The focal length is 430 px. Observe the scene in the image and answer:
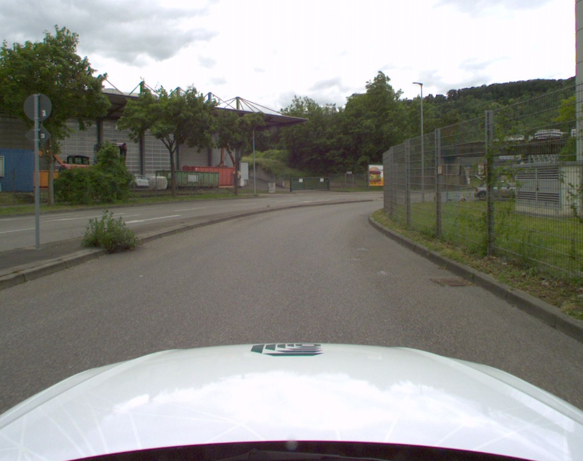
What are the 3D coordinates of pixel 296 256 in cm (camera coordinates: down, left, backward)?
(50, -10, -889)

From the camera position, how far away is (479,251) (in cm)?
755

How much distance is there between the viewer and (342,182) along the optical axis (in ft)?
200

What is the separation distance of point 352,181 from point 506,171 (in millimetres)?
54599

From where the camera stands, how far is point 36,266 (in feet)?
23.1

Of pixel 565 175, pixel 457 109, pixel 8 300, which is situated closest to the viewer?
pixel 565 175

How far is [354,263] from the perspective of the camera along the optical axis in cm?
812

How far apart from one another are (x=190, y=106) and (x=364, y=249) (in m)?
25.7

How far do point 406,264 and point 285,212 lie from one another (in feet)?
43.5

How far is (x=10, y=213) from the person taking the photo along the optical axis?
69.0ft

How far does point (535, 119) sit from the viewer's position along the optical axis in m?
5.81

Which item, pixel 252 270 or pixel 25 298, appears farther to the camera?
pixel 252 270

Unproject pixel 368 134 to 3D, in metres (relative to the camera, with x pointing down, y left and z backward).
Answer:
(-13.83, -11.30, -61.18)

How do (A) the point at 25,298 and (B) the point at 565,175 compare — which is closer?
(B) the point at 565,175

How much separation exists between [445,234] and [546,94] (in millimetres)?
4275

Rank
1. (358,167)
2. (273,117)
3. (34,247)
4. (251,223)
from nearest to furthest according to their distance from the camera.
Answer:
(34,247) < (251,223) < (273,117) < (358,167)

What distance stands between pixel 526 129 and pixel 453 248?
3029 millimetres

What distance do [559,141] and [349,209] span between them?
64.2 feet

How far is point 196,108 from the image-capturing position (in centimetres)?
3073

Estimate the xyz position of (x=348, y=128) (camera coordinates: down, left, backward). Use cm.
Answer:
(-1531, -863, -6352)

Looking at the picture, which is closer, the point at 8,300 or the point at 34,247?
the point at 8,300

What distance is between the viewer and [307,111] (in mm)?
67099

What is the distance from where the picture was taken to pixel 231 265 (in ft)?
25.8
